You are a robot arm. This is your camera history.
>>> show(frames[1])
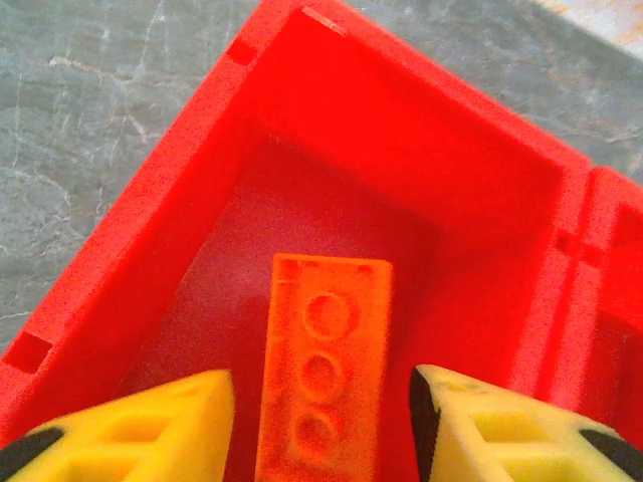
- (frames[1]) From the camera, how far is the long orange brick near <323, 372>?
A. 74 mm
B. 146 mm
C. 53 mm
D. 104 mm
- D. 104 mm
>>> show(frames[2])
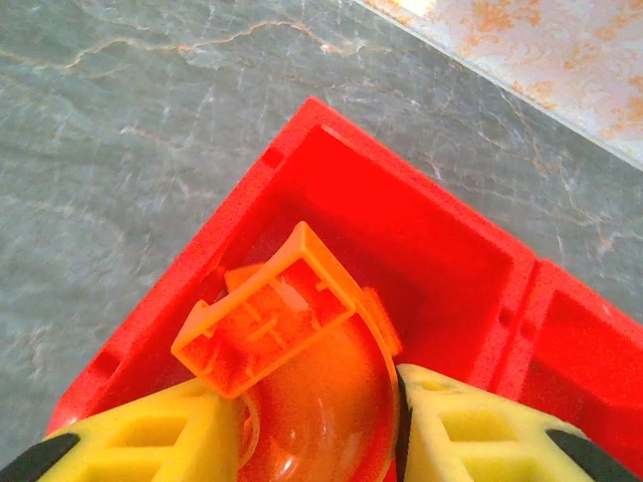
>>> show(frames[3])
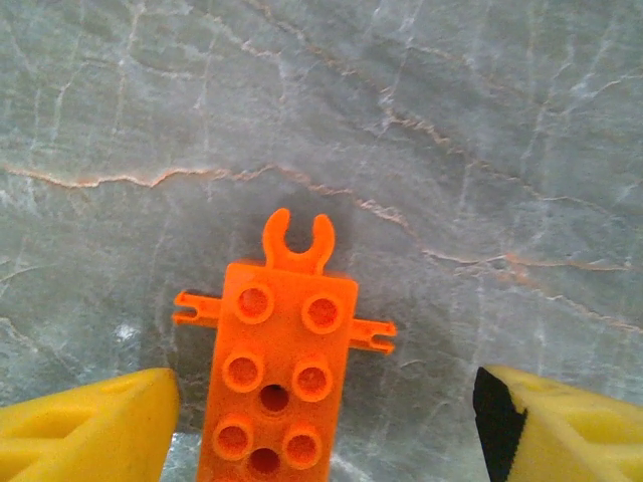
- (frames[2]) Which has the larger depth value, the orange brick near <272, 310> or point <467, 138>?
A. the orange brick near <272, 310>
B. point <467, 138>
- B. point <467, 138>
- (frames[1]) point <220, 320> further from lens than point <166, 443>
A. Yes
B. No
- A. Yes
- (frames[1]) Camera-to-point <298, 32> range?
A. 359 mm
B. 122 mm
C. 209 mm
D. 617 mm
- B. 122 mm
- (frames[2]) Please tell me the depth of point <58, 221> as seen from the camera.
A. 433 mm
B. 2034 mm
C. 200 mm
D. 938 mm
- C. 200 mm
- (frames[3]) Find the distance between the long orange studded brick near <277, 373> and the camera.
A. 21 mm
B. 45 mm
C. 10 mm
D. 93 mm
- D. 93 mm
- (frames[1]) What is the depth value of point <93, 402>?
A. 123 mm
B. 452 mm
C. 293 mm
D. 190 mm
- A. 123 mm
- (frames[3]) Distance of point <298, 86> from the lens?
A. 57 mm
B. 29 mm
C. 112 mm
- C. 112 mm
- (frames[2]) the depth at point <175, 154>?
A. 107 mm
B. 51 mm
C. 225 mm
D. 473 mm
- C. 225 mm
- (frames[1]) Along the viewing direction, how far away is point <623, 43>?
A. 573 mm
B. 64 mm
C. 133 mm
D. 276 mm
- D. 276 mm
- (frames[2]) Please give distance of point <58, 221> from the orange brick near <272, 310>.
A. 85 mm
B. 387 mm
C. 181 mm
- C. 181 mm
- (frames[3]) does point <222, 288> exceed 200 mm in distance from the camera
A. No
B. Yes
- A. No
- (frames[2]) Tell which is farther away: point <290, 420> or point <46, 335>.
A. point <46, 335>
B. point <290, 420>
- A. point <46, 335>
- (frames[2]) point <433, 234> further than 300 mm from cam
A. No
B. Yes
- A. No
